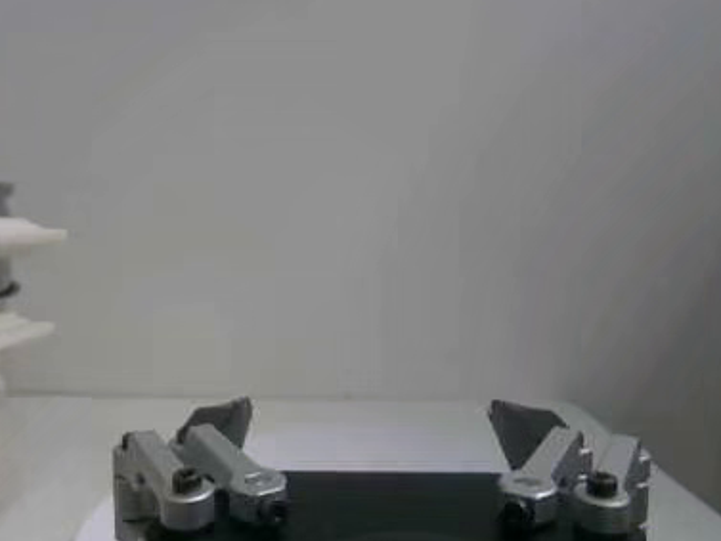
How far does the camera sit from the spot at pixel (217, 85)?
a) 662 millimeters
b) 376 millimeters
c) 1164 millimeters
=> a)
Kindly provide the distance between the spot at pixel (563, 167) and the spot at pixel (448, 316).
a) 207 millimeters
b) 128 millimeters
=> a)
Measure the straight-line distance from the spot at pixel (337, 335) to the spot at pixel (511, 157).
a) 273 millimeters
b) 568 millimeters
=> a)
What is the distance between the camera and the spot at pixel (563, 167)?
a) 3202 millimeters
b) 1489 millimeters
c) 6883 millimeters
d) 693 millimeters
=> d)
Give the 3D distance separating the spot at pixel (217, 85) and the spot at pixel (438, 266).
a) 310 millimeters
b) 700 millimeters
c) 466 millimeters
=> a)
